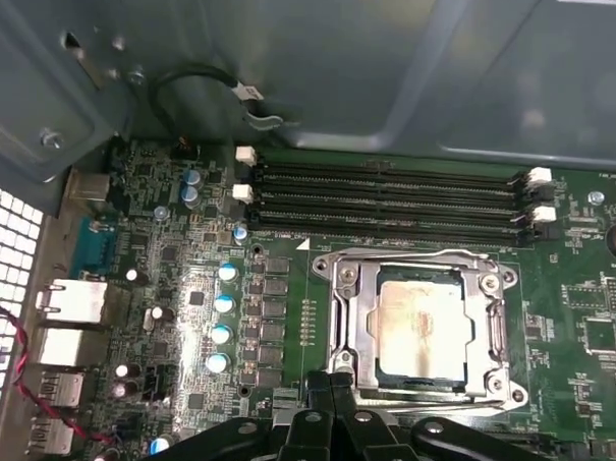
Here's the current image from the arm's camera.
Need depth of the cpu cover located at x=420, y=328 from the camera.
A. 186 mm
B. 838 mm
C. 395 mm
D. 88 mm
A. 186 mm
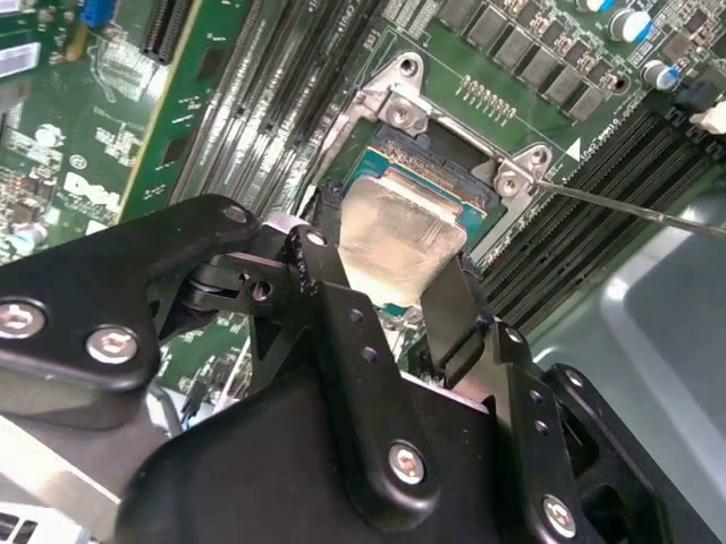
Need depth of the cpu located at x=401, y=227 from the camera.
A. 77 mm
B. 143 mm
B. 143 mm
